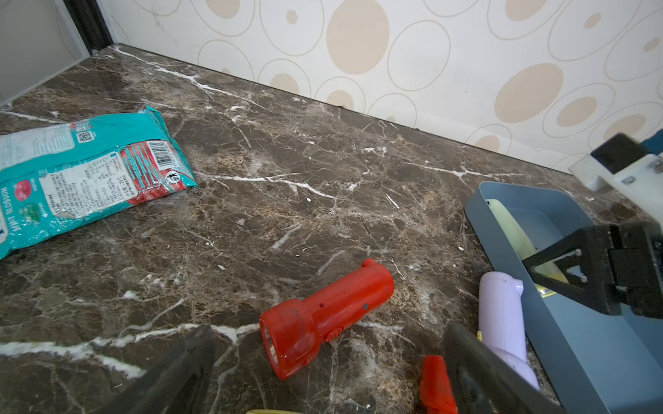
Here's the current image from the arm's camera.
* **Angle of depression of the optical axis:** 50 deg
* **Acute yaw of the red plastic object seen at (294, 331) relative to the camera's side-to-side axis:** 31 deg
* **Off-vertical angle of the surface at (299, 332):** 75 deg
